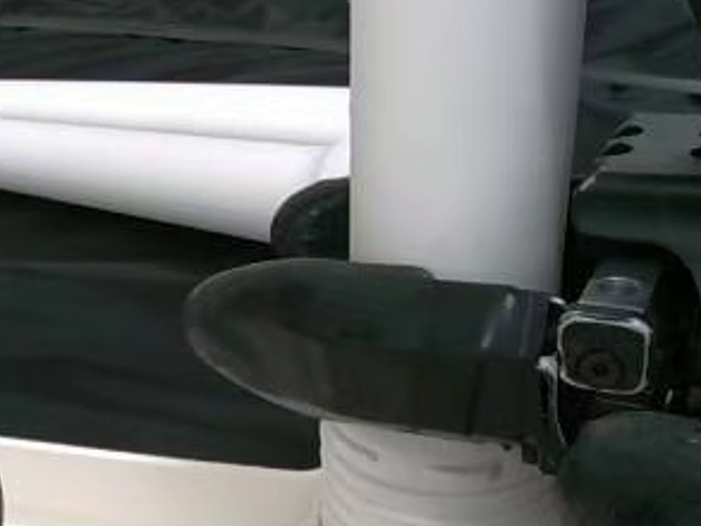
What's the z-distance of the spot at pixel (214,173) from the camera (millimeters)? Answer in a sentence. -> From the viewpoint of this photo, the spot at pixel (214,173) is 335 millimeters away.
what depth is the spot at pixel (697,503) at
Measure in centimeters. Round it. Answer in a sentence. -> The spot at pixel (697,503) lies at roughly 8 centimeters from the camera.
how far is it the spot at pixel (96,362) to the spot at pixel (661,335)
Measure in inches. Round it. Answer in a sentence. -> Measured point to point, the spot at pixel (96,362) and the spot at pixel (661,335) are 8 inches apart.
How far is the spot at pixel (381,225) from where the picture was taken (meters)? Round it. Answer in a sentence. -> The z-distance from the camera to the spot at pixel (381,225) is 0.16 meters.
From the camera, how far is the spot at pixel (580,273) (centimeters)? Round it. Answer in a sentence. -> From the viewpoint of this photo, the spot at pixel (580,273) is 16 centimeters away.
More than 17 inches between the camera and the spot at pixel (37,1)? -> yes
